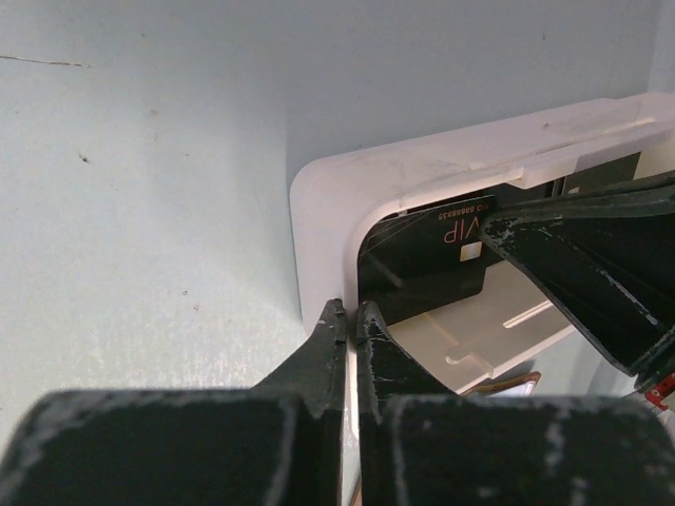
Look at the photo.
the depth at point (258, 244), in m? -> 0.18 meters.
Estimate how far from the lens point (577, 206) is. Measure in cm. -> 16 centimeters.
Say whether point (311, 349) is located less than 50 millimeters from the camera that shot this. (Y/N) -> N.
